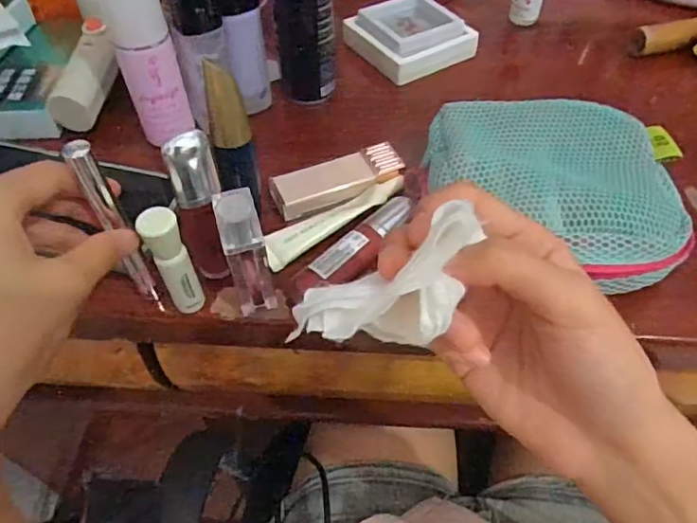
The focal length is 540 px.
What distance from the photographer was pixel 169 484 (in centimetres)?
40.4

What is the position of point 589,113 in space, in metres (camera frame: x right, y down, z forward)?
(0.162, -0.100, 0.365)

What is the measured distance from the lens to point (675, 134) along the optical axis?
50.6 centimetres

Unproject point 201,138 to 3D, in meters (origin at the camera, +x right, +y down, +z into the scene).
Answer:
(-0.072, -0.060, 0.264)

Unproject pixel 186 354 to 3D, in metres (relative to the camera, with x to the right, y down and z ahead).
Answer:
(-0.117, 0.067, 0.392)

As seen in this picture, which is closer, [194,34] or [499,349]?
[499,349]

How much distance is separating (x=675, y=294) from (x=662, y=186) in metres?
0.24

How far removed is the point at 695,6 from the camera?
54.0 cm

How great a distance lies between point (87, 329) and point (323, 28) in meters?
0.27

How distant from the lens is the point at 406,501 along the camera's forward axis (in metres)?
0.46

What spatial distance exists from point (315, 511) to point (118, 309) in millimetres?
241

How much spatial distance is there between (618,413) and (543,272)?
0.06 metres

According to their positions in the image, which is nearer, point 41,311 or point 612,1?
point 41,311

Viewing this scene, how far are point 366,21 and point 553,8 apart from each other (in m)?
0.26

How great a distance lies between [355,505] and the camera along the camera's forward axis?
44.9 centimetres

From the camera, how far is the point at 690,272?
505mm

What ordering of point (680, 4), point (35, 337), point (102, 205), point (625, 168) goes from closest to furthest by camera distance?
point (35, 337) < point (102, 205) < point (625, 168) < point (680, 4)

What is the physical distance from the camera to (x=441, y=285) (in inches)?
6.61

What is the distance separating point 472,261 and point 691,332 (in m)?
0.42

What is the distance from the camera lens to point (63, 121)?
40.3 centimetres

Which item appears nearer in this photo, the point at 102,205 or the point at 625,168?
the point at 102,205

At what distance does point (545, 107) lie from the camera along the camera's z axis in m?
0.37

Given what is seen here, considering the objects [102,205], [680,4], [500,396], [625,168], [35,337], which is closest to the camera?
[35,337]
